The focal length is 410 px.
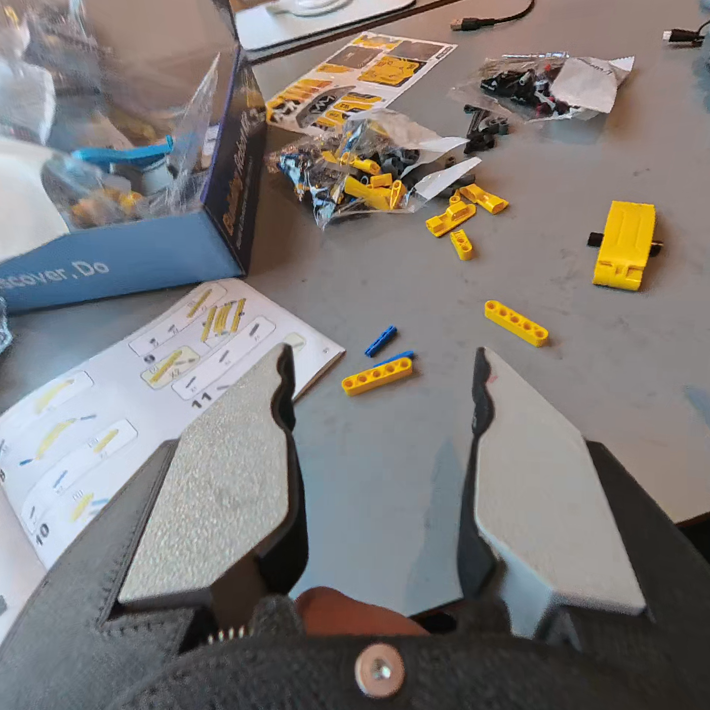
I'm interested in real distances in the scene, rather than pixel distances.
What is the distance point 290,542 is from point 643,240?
0.837ft

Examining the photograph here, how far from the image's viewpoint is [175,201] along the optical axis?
0.863ft

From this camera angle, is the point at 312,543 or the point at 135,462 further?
the point at 135,462

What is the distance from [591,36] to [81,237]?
472 mm

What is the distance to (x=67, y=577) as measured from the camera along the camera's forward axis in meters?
0.065

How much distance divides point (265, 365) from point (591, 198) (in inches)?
10.49

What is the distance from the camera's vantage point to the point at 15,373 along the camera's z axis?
0.291 m

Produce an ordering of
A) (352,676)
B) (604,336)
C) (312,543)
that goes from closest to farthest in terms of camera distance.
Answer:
(352,676) → (312,543) → (604,336)

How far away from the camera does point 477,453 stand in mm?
85

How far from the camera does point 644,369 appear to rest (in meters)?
0.197

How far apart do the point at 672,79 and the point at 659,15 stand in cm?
12.0

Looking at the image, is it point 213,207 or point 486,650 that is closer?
point 486,650

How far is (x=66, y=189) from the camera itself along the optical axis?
0.255m

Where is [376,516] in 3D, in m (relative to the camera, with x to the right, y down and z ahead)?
(0.011, 0.077, 0.185)

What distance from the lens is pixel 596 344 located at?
0.695ft

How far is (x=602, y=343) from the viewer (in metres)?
0.211

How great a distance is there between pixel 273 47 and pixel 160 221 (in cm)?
39.8

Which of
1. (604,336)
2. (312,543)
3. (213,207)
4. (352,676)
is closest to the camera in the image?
(352,676)

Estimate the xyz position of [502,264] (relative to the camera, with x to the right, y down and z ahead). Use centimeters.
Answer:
(9.5, -5.6, 25.9)

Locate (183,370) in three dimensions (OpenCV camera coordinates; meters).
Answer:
(-0.103, 0.012, 0.258)

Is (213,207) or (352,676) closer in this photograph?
(352,676)

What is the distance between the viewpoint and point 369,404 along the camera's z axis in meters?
0.221

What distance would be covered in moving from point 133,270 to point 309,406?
0.164 meters
